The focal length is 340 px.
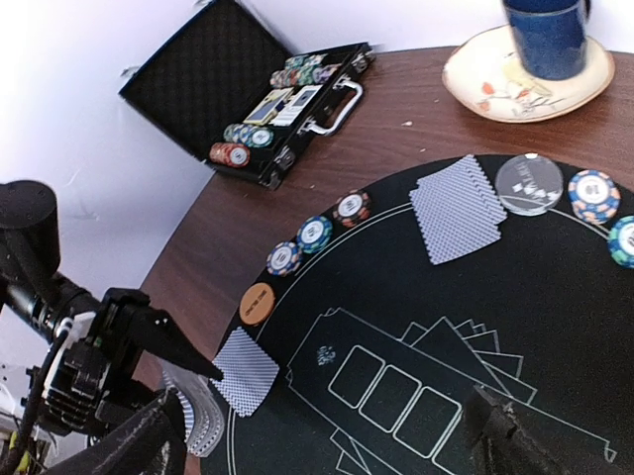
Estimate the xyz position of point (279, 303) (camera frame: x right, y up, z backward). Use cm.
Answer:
(-4.4, -7.1, -34.3)

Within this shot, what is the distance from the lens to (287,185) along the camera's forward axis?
0.450 meters

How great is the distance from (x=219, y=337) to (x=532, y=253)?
335mm

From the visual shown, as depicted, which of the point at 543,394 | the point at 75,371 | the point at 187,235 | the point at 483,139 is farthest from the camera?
the point at 187,235

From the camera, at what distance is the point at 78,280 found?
527 millimetres

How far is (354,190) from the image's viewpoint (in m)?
0.374

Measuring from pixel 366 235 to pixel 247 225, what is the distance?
19.4 centimetres

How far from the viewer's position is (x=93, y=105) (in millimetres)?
466

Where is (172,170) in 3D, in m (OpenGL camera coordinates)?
(-0.286, 0.123, -0.594)

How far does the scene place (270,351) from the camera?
31.6 centimetres

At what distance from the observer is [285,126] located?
1.621ft

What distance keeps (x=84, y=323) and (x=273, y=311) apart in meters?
0.195

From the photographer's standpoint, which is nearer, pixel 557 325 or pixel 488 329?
pixel 557 325

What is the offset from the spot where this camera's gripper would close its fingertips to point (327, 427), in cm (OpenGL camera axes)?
(0.3, -10.3, -15.0)

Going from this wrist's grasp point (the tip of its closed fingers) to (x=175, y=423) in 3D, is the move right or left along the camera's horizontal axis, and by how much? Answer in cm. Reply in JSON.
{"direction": "left", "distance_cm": 4.6}

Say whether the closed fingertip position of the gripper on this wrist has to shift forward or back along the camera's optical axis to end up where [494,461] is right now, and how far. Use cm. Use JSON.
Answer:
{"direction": "back", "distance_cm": 1.9}

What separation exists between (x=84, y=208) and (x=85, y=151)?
103 millimetres

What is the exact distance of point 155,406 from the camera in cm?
7.7

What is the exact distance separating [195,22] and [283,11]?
0.170m

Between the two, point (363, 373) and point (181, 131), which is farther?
point (181, 131)

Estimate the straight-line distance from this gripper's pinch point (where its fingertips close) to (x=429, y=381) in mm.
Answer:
160

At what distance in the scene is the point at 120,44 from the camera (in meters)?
0.458

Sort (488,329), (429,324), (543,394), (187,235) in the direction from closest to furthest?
(543,394)
(488,329)
(429,324)
(187,235)

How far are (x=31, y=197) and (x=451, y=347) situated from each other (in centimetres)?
32.4

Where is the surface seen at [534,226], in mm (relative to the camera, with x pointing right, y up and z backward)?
(170, 7, -233)

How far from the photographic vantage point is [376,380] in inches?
9.63

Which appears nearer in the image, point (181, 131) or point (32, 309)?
point (32, 309)
